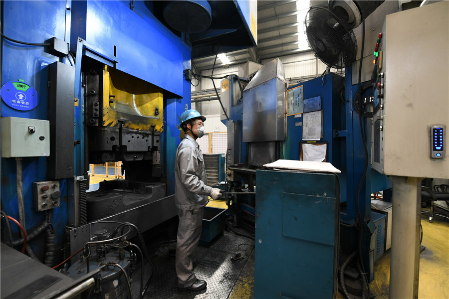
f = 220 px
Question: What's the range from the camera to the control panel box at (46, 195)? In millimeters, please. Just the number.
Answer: 1585

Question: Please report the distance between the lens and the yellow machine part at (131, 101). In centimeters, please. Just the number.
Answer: 237.3

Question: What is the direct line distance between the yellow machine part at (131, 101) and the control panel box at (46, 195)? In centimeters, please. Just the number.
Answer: 120.2

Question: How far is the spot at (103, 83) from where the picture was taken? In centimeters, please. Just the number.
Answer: 195.9

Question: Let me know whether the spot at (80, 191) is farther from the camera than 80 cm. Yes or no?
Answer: yes

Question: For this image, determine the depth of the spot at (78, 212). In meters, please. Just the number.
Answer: 1.763

